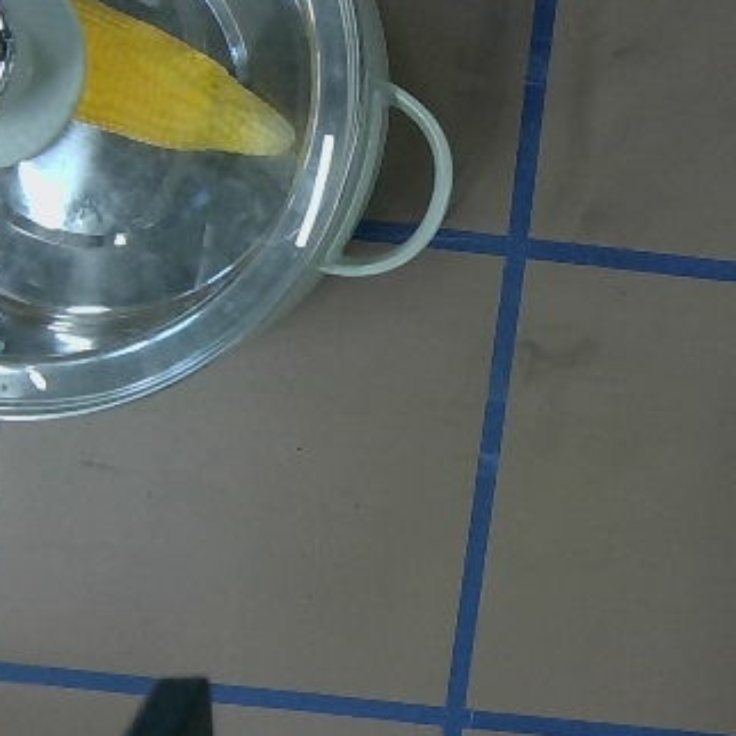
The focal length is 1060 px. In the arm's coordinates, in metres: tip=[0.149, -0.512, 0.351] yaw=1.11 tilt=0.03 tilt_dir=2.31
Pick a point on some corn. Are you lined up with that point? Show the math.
Corn: at (161, 94)
Spot straight below the gripper: (469, 372)
Offset right in the image ≈ -0.117 m
Offset up in the image ≈ 0.122 m
Image right, in the arm's axes = (cos(yaw), sin(yaw)) = (cos(1.11), sin(1.11)) = (0.445, 0.896)
Image up, in the arm's axes = (-sin(yaw), cos(yaw)) = (-0.896, 0.445)
Move = offset right × image right + offset up × image up = -0.117 × (0.445, 0.896) + 0.122 × (-0.896, 0.445) = (-0.161, -0.051) m
Goal = tip + move = (0.149, -0.512) + (-0.161, -0.051) = (-0.012, -0.563) m
Distance to move = √((-0.161)² + (-0.051)²) = 0.169 m
Lined up (within 0.02 m)? 0.169 ≥ 0.02, so no
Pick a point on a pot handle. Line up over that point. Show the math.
Pot handle: at (355, 268)
Spot straight below the gripper: (469, 372)
Offset right in the image ≈ -0.044 m
Offset up in the image ≈ 0.055 m
Image right, in the arm's axes = (cos(yaw), sin(yaw)) = (cos(1.11), sin(1.11)) = (0.445, 0.896)
Image up, in the arm's axes = (-sin(yaw), cos(yaw)) = (-0.896, 0.445)
Move = offset right × image right + offset up × image up = -0.044 × (0.445, 0.896) + 0.055 × (-0.896, 0.445) = (-0.069, -0.015) m
Goal = tip + move = (0.149, -0.512) + (-0.069, -0.015) = (0.080, -0.527) m
Distance to move = √((-0.069)² + (-0.015)²) = 0.071 m
Lined up before moving (within 0.02 m)? 0.071 ≥ 0.02, so no
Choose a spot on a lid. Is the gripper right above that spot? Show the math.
Lid: at (40, 56)
Spot straight below the gripper: (469, 372)
Offset right in the image ≈ -0.133 m
Offset up in the image ≈ 0.124 m
Image right, in the arm's axes = (cos(yaw), sin(yaw)) = (cos(1.11), sin(1.11)) = (0.445, 0.896)
Image up, in the arm's axes = (-sin(yaw), cos(yaw)) = (-0.896, 0.445)
Move = offset right × image right + offset up × image up = -0.133 × (0.445, 0.896) + 0.124 × (-0.896, 0.445) = (-0.170, -0.064) m
Goal = tip + move = (0.149, -0.512) + (-0.170, -0.064) = (-0.021, -0.576) m
Distance to move = √((-0.170)² + (-0.064)²) = 0.182 m
Lined up (within 0.02 m)? 0.182 ≥ 0.02, so no
